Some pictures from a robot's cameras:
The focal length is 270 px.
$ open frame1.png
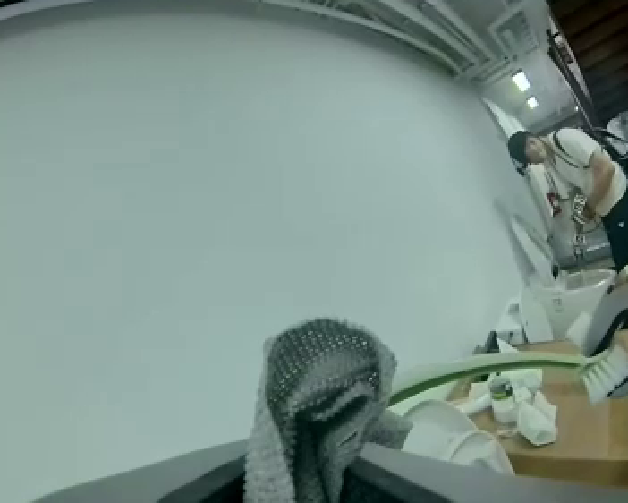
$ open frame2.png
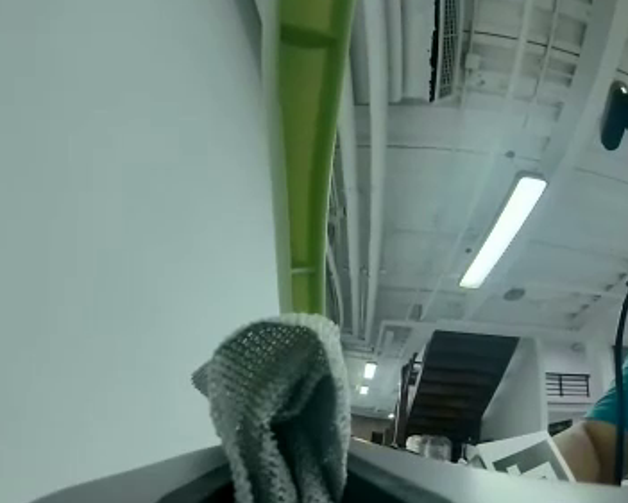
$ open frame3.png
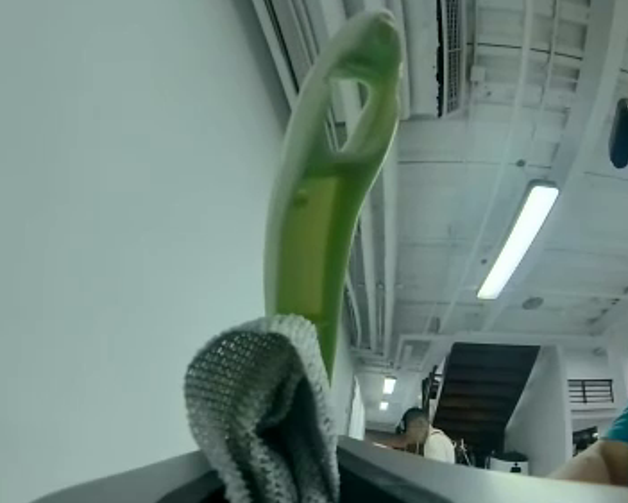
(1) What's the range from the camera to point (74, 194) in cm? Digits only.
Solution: 36.9
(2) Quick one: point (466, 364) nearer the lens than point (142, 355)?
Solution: Nope
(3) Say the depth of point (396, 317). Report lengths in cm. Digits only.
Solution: 297.9
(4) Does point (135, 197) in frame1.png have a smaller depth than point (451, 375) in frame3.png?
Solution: Yep
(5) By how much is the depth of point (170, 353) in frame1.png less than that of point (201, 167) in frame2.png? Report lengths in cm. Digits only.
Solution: 25.5
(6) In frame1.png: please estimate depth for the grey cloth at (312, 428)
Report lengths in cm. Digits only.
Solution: 7.2
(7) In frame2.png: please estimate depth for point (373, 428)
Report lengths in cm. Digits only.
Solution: 493.7
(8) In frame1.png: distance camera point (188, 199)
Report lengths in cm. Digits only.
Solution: 60.6
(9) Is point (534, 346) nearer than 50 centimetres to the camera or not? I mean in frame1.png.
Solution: Nope
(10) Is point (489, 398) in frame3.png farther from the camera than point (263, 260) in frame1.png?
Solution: Yep
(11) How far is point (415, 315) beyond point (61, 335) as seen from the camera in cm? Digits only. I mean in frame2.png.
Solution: 275.1
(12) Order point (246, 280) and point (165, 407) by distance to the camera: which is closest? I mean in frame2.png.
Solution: point (165, 407)
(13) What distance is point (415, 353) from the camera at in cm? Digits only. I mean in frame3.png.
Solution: 332.3
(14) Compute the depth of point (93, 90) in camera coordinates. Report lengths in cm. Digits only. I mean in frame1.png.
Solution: 55.6
